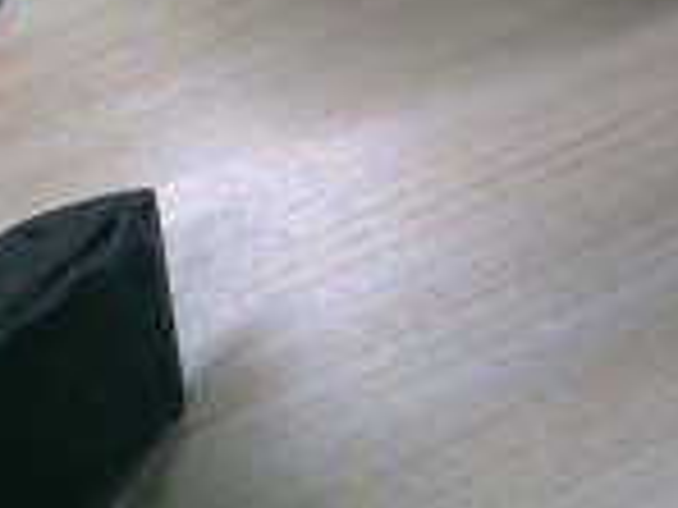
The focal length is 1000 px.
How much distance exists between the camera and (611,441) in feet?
0.314

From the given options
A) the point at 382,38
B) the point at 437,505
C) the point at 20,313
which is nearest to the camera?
the point at 20,313

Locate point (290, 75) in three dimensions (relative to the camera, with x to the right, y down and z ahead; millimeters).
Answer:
(-5, -21, 118)

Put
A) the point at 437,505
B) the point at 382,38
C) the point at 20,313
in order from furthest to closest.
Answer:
the point at 382,38 → the point at 437,505 → the point at 20,313

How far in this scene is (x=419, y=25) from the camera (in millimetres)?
117

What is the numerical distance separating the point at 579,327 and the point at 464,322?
0.039 ft

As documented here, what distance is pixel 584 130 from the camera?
0.108 m

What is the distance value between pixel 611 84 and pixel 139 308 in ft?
0.189

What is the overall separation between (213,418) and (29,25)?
5.5 centimetres

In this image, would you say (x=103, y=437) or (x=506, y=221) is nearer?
(x=103, y=437)

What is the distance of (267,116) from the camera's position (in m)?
0.117

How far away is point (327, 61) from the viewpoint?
118 millimetres

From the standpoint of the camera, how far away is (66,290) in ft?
0.250

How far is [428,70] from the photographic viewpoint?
0.377 feet

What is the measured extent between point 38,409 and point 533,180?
0.056 meters

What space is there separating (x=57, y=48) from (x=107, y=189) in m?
0.021

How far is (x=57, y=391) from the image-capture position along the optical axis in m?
0.075

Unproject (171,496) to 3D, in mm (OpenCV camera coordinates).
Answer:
(-15, 23, 103)

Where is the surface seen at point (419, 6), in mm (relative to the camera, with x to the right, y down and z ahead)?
(10, -30, 118)

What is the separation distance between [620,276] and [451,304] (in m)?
0.018

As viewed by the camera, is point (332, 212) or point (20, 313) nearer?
point (20, 313)

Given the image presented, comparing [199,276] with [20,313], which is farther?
[199,276]

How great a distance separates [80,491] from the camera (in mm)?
79
